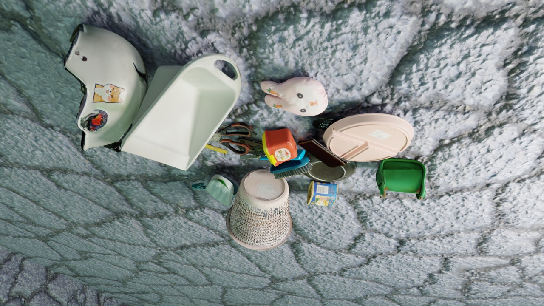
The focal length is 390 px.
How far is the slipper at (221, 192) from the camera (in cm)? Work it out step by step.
Edge pixels: (205, 186), (231, 203)
Real span across the line of sight ~ 10.4 cm
Span in the image = sqrt((231 - 205)**2 + (203 - 186)**2) = 31 px
Distance = focal length * real span / span in the image = 390 * 10.4 / 31 = 130.8 cm
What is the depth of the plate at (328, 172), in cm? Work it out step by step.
Edge pixels: (305, 155), (356, 165)
Real span across the line of sight ~ 15.6 cm
Span in the image = sqrt((356 - 305)**2 + (165 - 155)**2) = 52 px
Distance = focal length * real span / span in the image = 390 * 15.6 / 52 = 117.0 cm
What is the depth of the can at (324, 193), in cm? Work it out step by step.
Edge pixels: (307, 193), (337, 193)
Real span across the line of sight ~ 9.6 cm
Span in the image = 337 - 307 = 30 px
Distance = focal length * real span / span in the image = 390 * 9.6 / 30 = 124.8 cm
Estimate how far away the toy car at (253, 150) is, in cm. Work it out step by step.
Edge pixels: (240, 156), (265, 156)
Real span across the line of sight ~ 7.2 cm
Span in the image = 265 - 240 = 25 px
Distance = focal length * real span / span in the image = 390 * 7.2 / 25 = 112.3 cm
